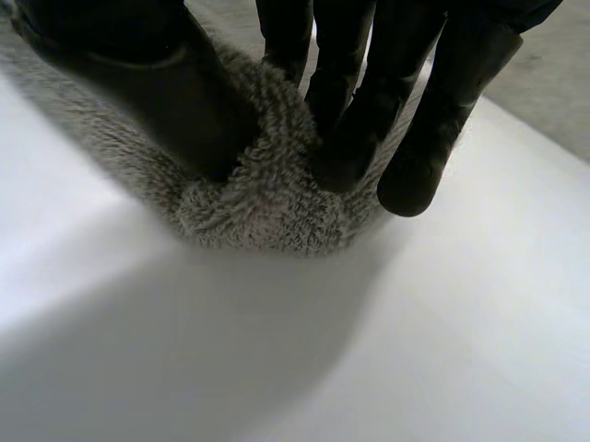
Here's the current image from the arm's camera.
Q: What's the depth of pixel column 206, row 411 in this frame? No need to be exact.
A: 0.09 m
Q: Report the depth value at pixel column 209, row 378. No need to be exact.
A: 0.10 m
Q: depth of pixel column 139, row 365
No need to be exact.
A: 0.10 m
